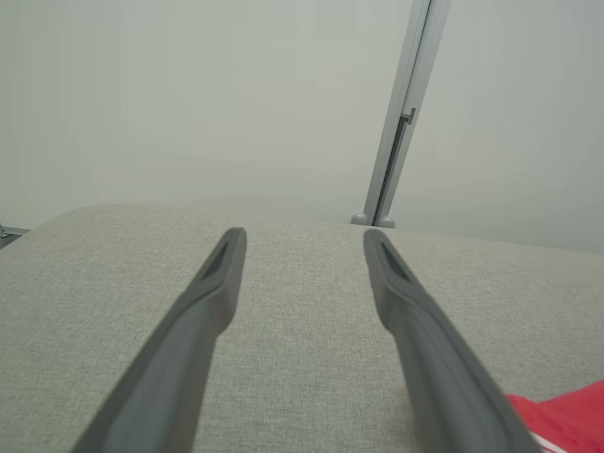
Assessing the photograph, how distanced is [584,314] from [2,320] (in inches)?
21.87

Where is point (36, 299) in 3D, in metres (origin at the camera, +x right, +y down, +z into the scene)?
(-0.235, 0.065, 0.282)

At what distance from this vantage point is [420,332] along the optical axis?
69 millimetres

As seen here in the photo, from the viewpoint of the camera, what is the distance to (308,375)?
236 millimetres

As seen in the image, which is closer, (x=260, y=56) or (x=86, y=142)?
(x=260, y=56)

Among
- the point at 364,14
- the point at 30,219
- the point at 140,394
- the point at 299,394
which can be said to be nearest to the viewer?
the point at 140,394

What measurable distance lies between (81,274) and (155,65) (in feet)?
1.762

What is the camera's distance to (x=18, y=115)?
0.749 m

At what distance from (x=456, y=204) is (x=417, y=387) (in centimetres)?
80.6

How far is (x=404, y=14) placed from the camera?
58.5cm

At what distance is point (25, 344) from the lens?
24.1 centimetres

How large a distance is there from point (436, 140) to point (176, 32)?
60.7 centimetres

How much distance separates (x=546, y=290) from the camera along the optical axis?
0.356 m

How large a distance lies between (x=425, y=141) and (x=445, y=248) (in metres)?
0.365

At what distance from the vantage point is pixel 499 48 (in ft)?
1.969

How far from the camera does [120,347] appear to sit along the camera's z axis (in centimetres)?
24.3

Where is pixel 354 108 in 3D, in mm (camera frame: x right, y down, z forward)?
(116, -261, 678)

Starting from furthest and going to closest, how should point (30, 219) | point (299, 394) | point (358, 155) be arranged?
1. point (30, 219)
2. point (358, 155)
3. point (299, 394)

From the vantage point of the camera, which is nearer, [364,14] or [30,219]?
[364,14]

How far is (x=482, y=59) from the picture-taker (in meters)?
0.613

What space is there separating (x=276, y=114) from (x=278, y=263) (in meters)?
0.451

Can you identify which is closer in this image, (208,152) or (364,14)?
(364,14)

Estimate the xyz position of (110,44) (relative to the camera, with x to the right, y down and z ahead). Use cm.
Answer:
(-40.7, -38.7, 65.4)
